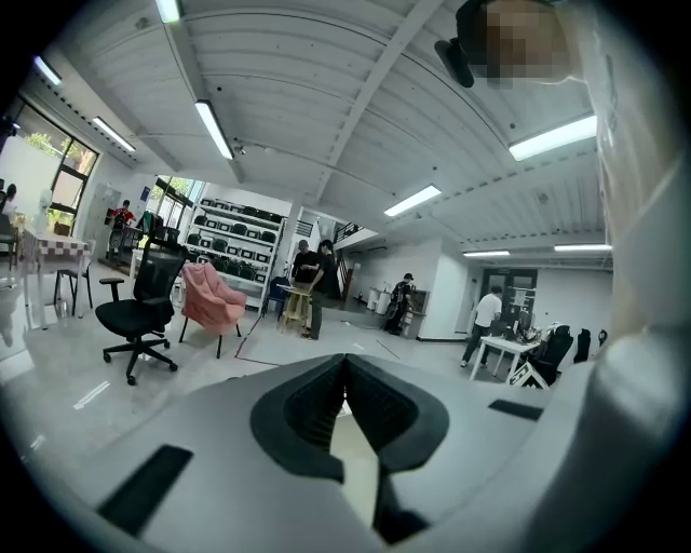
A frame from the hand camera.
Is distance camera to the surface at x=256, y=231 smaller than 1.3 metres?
no
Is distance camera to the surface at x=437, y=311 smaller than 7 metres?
yes
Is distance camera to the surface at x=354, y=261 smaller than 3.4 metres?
no
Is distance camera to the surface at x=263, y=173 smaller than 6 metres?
yes
